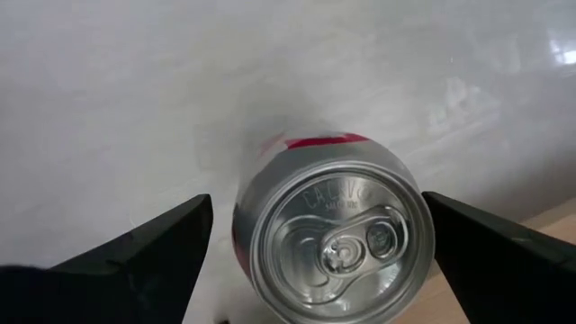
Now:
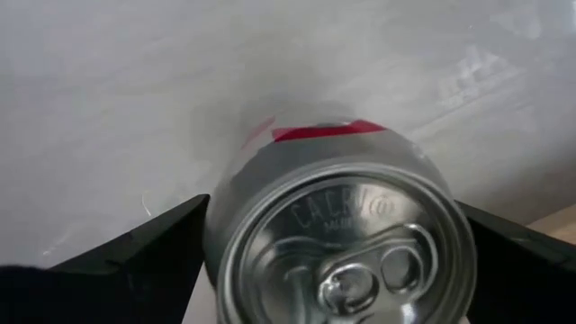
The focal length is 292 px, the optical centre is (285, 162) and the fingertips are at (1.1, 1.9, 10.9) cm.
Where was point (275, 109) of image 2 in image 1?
[276, 128]
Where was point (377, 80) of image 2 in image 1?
[368, 107]
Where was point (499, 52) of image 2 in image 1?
[482, 85]
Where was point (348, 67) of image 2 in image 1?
[340, 95]
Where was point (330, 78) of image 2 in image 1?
[325, 104]
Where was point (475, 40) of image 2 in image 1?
[459, 74]
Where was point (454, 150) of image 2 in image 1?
[439, 169]
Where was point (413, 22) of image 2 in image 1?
[403, 58]
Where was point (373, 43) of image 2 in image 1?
[364, 75]
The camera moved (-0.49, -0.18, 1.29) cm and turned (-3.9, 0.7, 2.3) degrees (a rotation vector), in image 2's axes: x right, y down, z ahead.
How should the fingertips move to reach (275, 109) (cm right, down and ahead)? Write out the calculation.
In image 1: (276, 128)
Lens distortion: small
Corrected for the turn = (276, 128) rotated by (3.9, -0.7, -2.3) degrees = (271, 108)
Disparity in x = 271 - 275 = -4 px, too small to triangulate
Estimated depth ≈ 17.1 cm
Right of the camera = (x - centre x) · depth / focal length = (275 - 285) · 17.1 / 292 = -0.6 cm
Down from the camera = (y - centre y) · depth / focal length = (109 - 162) · 17.1 / 292 = -3.1 cm
Offset = (right, down, depth) - fingertips = (-0.6, -3.1, 17.1) - (1.1, 1.9, 10.9) = (-1.7, -5.0, 6.2) cm
Between the fingers? no
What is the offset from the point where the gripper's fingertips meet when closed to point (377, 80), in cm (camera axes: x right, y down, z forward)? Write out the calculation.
In image 1: (368, 107)
Lens distortion: small
Corrected for the turn = (368, 107) rotated by (3.9, -0.7, -2.3) degrees = (363, 83)
Disparity in x = 363 - 377 = -14 px
Pixels from centre = 363 - 285 = 78 px
Depth = (focal length · move right - pixels from centre · move ahead) / disparity = (292 · (-0.49) - 78 · 1.29) / (-14) = (-143.08 - 100.62) / (-14) = -243.7 / (-14) = 17.4 cm
Right of the camera = (x - centre x) · depth / focal length = (377 - 285) · 17.4 / 292 = 5.5 cm
Down from the camera = (y - centre y) · depth / focal length = (80 - 162) · 17.4 / 292 = -4.9 cm
Offset = (right, down, depth) - fingertips = (5.5, -4.9, 17.4) - (1.1, 1.9, 10.9) = (4.4, -6.8, 6.5) cm
Between the fingers? no
